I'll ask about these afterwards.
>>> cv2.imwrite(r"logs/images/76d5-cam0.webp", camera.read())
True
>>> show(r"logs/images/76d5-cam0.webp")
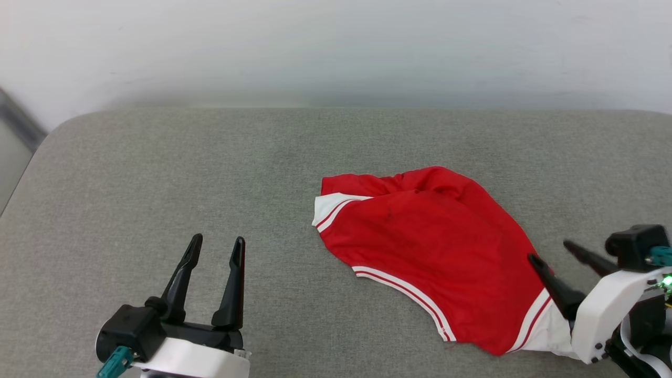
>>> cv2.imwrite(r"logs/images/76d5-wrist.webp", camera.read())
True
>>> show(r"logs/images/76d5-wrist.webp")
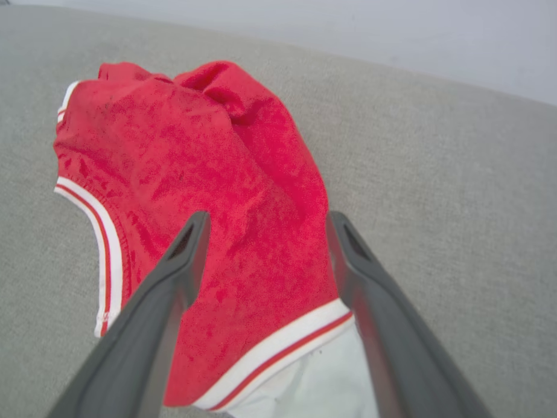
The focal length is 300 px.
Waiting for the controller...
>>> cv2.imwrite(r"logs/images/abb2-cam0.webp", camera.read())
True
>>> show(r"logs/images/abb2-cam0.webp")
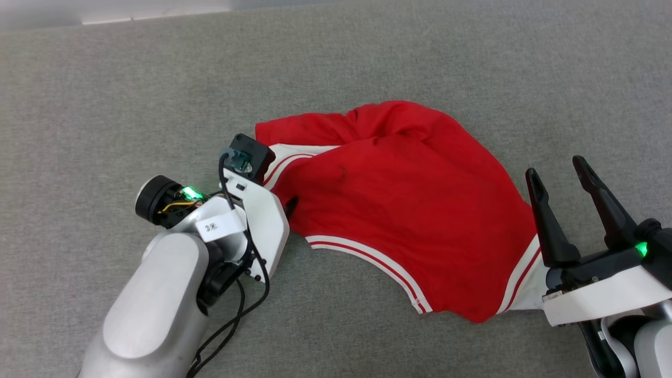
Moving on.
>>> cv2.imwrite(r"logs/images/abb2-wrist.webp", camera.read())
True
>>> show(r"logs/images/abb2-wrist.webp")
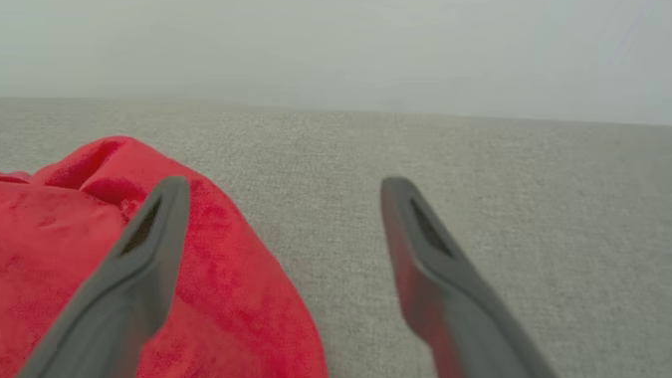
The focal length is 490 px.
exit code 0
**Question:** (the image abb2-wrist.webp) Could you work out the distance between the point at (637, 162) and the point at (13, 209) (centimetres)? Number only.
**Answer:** 37.2

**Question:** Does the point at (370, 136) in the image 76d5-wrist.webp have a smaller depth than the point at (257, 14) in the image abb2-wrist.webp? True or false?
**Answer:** True

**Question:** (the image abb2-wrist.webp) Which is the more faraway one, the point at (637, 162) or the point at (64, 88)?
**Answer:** point at (64, 88)

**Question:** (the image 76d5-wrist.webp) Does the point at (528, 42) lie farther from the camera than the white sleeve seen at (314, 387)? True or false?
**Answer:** True

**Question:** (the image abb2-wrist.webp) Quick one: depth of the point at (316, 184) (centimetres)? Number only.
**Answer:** 31.3

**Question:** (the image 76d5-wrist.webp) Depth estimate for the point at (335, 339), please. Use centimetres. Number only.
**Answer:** 18.4

